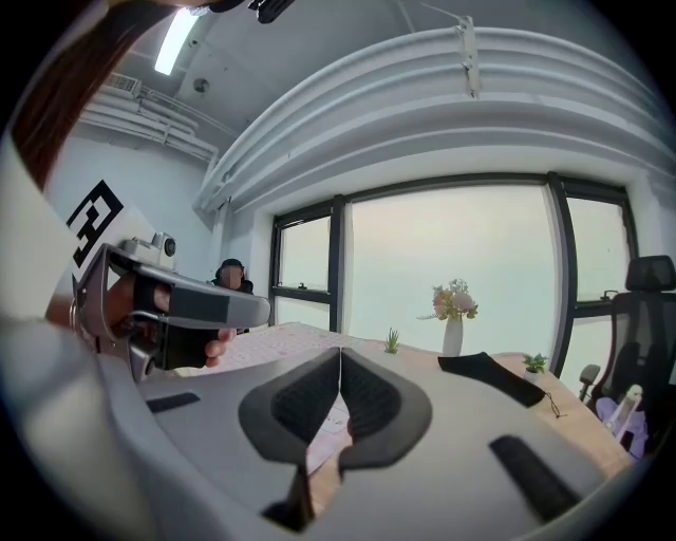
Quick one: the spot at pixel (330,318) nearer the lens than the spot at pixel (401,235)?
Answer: no
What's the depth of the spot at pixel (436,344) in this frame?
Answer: 953 millimeters
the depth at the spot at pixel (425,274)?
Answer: 1032 millimeters
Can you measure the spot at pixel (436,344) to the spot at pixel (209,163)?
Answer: 3243 millimeters
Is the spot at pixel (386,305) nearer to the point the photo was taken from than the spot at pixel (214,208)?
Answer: yes
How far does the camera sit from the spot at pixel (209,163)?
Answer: 1577 millimeters
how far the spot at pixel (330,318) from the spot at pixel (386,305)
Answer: 479 millimeters
